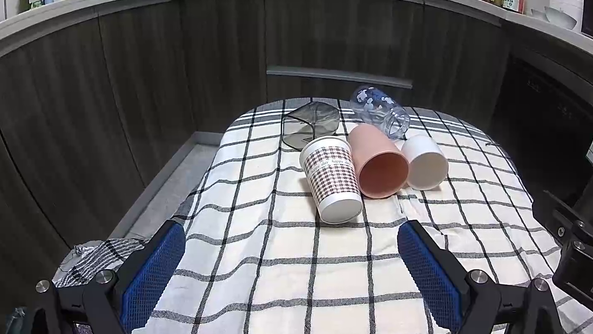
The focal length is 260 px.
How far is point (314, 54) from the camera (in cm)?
94.6
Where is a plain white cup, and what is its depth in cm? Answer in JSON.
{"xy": [428, 164], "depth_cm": 32.6}
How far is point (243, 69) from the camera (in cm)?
103.0
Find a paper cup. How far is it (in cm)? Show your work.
Pixel: (325, 160)
Edge pixels: (318, 138), (349, 219)
Span in pixels = √((349 − 318)² + (219 − 138)²) = 87 px
Real span ≈ 10.9 cm
Depth = focal length × real span / span in pixels = 260 × 10.9 / 87 = 32.6 cm
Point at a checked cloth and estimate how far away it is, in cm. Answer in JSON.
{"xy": [278, 308], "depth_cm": 20.9}
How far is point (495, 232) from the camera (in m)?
0.27
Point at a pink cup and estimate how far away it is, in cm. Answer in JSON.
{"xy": [381, 168], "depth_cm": 34.5}
